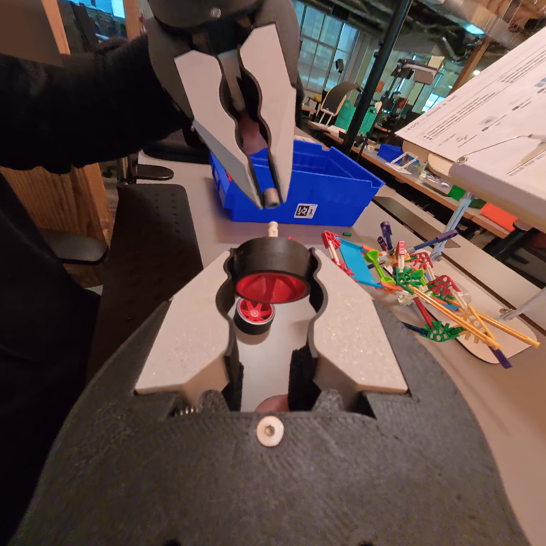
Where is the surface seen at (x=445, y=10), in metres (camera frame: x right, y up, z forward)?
(3.146, 4.782, 4.172)

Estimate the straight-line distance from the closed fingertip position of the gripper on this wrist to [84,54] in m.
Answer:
0.315

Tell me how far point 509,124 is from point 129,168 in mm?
652

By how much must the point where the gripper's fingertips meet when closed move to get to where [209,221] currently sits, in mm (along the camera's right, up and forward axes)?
(-106, 71, 231)

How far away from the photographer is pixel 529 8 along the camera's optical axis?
4.333m

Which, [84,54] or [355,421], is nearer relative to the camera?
[355,421]

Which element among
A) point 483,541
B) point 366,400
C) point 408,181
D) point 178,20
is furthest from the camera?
point 408,181

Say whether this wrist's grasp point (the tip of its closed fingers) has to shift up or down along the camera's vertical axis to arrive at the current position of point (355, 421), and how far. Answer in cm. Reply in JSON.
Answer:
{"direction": "down", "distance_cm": 4.8}

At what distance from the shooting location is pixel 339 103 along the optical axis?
2751 millimetres

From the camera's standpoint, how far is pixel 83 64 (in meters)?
0.242

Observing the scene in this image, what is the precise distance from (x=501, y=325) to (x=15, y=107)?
1.845 feet

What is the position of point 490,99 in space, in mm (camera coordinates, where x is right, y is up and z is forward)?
(344, 274, 361)

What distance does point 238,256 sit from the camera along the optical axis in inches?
4.49

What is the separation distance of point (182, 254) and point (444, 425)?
277mm

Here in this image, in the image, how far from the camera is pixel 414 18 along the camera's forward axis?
16.121 feet

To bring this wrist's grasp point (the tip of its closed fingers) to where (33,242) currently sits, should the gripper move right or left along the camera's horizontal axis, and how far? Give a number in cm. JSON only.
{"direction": "left", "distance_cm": 23.9}

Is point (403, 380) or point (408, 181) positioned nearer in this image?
point (403, 380)

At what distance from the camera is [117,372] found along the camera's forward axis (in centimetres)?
6.5

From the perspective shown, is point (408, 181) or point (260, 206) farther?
point (408, 181)

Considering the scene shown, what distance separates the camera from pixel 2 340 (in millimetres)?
169

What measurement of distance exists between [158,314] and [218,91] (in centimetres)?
13.4

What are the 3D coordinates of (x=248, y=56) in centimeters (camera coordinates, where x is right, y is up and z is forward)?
(-1.5, 12.9, 13.7)

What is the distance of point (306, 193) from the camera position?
39.5 cm

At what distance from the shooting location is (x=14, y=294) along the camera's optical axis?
18.6cm

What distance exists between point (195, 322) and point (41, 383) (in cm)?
20.6

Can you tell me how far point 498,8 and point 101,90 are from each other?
7.920m

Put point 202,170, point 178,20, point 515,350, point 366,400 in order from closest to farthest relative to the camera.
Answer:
1. point 366,400
2. point 178,20
3. point 515,350
4. point 202,170
